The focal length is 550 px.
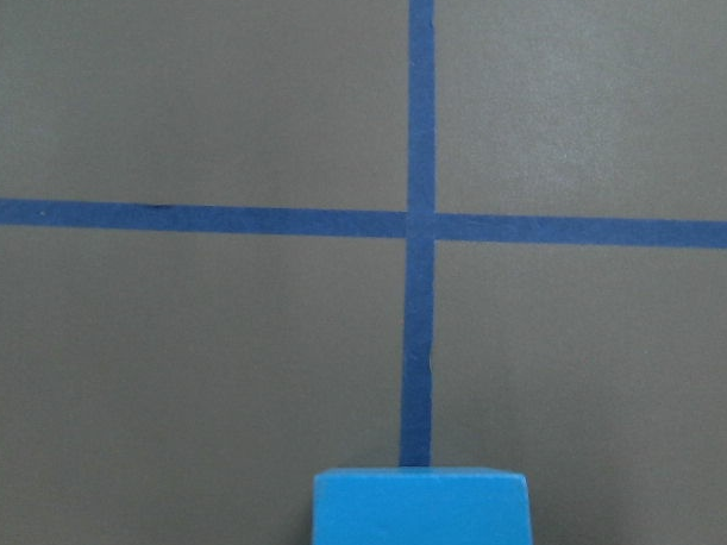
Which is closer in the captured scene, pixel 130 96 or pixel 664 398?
pixel 664 398

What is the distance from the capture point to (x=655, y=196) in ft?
0.637

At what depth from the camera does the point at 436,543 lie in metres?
0.123

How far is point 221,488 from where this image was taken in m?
0.174

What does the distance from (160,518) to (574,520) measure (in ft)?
0.424

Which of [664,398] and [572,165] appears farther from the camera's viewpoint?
[572,165]

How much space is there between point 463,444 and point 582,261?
7.5 cm

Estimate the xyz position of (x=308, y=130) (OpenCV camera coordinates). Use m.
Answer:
(-0.020, -0.053, 0.206)

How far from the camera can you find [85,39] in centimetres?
21.9

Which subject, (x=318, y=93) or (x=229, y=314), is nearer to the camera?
(x=229, y=314)

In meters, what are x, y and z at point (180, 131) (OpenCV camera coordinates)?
(-0.069, -0.053, 0.207)

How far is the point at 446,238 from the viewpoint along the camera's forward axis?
0.193m

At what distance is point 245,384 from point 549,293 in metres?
0.107

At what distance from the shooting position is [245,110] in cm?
20.9

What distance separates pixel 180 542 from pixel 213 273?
8.7 cm

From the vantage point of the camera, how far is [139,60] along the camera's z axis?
0.216m

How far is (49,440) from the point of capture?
7.08 inches

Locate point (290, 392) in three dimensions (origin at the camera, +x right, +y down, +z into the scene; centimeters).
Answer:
(-2.4, 4.0, 18.1)

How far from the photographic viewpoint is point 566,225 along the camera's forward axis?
19.3 cm

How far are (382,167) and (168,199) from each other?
79 millimetres

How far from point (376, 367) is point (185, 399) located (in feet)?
0.211
